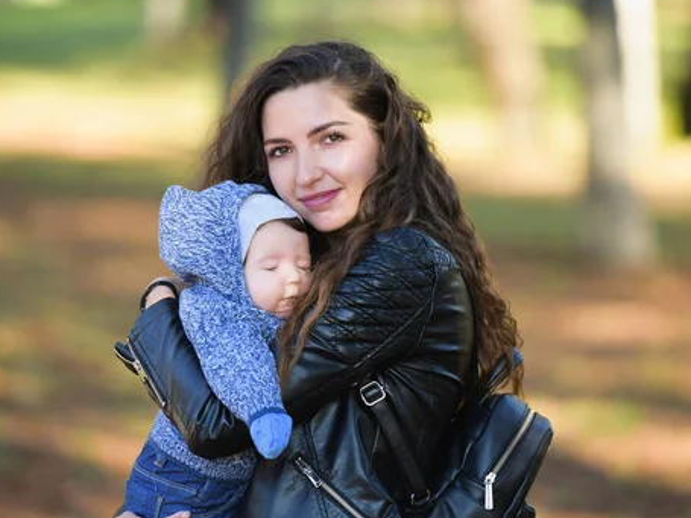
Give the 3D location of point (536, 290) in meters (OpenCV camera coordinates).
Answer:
(1.69, 0.28, 11.57)

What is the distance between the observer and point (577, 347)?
9871mm

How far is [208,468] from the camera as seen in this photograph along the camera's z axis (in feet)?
8.36

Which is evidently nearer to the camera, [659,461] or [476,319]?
[476,319]

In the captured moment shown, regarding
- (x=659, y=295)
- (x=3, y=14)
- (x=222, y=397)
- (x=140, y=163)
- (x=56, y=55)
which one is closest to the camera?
(x=222, y=397)

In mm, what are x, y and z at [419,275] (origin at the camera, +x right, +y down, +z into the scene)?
(138, 31, 2425)

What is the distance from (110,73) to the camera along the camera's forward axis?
29954mm

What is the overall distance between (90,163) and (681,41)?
1829cm

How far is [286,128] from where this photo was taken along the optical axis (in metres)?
2.61

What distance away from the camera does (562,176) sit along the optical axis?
60.8ft

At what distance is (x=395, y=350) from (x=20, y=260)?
34.4 ft

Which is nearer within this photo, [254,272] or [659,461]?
[254,272]

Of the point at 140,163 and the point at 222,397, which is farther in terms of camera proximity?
the point at 140,163

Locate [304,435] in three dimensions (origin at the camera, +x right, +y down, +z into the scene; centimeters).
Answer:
(-7, 32, 236)

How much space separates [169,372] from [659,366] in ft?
23.7

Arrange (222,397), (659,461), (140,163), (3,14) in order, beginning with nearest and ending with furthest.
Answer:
(222,397)
(659,461)
(140,163)
(3,14)

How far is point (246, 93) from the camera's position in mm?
2706

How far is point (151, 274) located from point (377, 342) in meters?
9.85

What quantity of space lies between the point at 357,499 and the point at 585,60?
10210 mm

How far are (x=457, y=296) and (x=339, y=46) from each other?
60 cm

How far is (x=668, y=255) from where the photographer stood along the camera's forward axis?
12.9 m

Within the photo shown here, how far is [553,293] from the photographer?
1146 centimetres

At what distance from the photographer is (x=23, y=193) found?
51.4ft
